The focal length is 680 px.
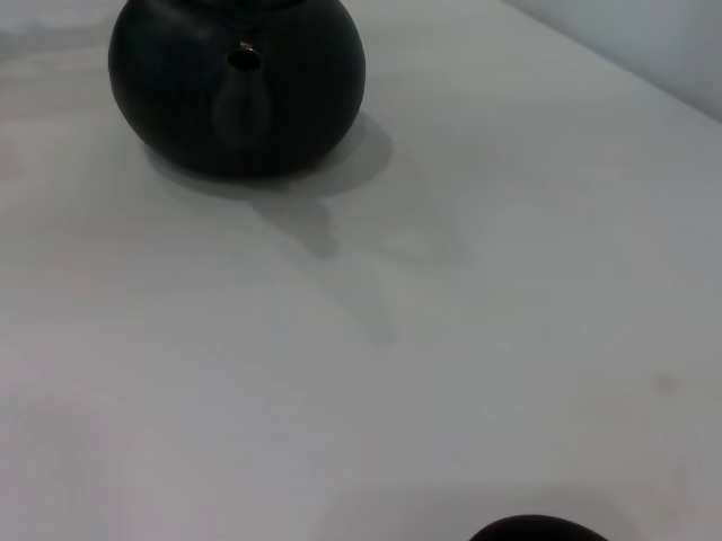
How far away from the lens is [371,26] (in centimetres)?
54.1

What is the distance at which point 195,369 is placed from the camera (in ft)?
0.815

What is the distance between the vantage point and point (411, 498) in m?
0.212

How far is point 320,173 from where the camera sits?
0.363 metres

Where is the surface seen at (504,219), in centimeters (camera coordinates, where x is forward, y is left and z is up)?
(33.9, -6.8, 2.6)

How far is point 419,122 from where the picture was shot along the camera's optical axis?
1.367 feet

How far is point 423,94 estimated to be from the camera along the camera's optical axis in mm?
448

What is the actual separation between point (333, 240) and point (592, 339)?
0.121 metres

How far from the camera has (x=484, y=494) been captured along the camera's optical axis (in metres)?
0.215

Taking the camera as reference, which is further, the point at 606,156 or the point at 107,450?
the point at 606,156

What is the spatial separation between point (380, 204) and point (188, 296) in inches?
4.38

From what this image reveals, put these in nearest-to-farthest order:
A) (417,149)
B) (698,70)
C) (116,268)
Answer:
(116,268) → (417,149) → (698,70)

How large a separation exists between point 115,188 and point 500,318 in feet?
0.644

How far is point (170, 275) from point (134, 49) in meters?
0.111

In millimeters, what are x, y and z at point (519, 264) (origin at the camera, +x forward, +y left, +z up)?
(311, -69, 4)

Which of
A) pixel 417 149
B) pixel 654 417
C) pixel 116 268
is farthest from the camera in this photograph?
pixel 417 149

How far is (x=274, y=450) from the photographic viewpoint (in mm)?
223

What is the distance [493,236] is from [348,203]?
74 mm

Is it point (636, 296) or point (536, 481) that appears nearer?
point (536, 481)

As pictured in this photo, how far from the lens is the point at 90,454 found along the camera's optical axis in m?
0.217

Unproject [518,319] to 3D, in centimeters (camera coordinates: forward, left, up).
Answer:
(28.1, -6.2, -1.9)

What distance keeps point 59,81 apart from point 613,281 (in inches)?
13.61

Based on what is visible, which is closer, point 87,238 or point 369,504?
point 369,504
